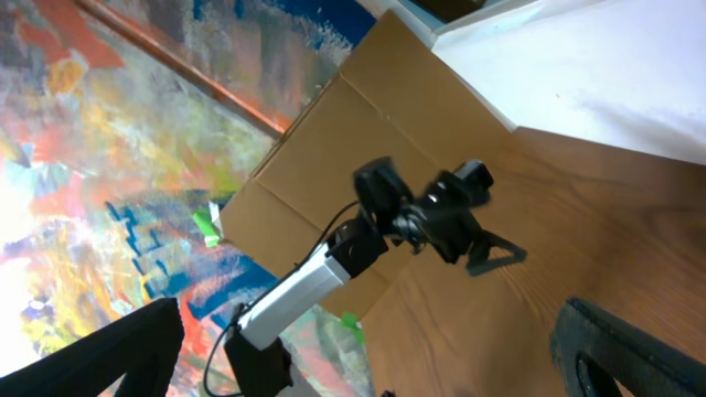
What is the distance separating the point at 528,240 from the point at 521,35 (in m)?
0.431

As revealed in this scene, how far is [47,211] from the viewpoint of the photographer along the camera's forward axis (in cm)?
105.7

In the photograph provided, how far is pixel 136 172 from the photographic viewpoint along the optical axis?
1.045 meters

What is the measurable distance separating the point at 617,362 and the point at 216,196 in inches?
43.90

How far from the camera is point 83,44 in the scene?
93.3 centimetres

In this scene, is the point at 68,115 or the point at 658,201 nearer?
the point at 658,201

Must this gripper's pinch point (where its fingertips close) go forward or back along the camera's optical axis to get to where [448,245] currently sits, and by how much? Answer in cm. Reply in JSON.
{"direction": "forward", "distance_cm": 38.0}

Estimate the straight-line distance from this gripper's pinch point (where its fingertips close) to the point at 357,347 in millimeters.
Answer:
1301

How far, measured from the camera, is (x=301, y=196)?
1.087 meters

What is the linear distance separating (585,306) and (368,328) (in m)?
1.155

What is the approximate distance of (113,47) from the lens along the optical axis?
0.941m

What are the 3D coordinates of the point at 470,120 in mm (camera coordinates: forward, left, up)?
(1055, -357, 225)

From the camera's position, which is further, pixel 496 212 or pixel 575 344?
pixel 496 212

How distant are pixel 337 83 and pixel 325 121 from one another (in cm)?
11.1

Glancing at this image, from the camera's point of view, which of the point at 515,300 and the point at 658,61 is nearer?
the point at 658,61

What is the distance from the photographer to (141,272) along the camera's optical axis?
1.143 metres

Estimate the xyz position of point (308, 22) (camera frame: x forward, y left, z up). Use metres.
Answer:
(0.955, 0.111, 0.467)

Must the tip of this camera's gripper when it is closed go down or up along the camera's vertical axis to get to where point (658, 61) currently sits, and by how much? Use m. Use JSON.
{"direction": "up", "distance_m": 0.192}

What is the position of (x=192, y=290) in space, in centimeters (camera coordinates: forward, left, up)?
(117.5, 51.8, -30.9)

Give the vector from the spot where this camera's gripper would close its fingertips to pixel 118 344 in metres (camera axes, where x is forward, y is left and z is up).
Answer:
(-0.023, 0.046, 0.005)

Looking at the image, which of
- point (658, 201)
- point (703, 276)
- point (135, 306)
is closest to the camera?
point (703, 276)

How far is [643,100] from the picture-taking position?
0.505 meters

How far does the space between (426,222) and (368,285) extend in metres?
0.818

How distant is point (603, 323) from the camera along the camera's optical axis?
7.5 cm

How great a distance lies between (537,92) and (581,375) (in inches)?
30.91

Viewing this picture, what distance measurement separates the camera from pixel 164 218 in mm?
1095

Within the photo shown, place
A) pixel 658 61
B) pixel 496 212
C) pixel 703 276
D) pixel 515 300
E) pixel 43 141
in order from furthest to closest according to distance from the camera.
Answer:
1. pixel 43 141
2. pixel 496 212
3. pixel 515 300
4. pixel 703 276
5. pixel 658 61
